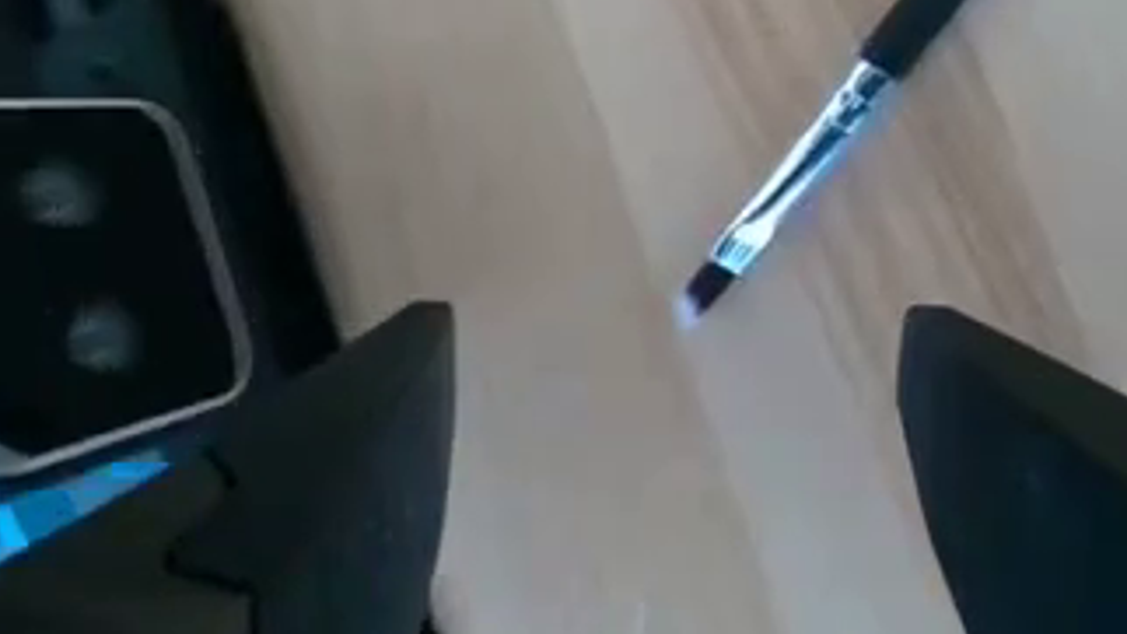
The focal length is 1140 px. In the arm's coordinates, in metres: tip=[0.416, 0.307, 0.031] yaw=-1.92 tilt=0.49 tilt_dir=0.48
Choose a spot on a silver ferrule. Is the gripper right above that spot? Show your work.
Silver ferrule: at (848, 110)
Going straight down, the gripper lands at: (774, 299)
Gap right in the picture ≈ 0.009 m
Gap up in the picture ≈ 0.025 m
Picture right, in the arm's axes = (cos(yaw), sin(yaw)) = (cos(-1.92), sin(-1.92)) = (-0.342, -0.940)
Picture up, in the arm's axes = (-sin(yaw), cos(yaw)) = (0.940, -0.342)
Move = gap right · picture right + gap up · picture up = 0.009 · (-0.342, -0.940) + 0.025 · (0.940, -0.342) = (0.020, -0.017) m
New position = tip + move = (0.416, 0.307) + (0.020, -0.017) = (0.436, 0.290) m
Distance to move = √(0.020² + (-0.017)²) = 0.026 m
Lined up (within 0.02 m)? 0.026 ≥ 0.02, so no
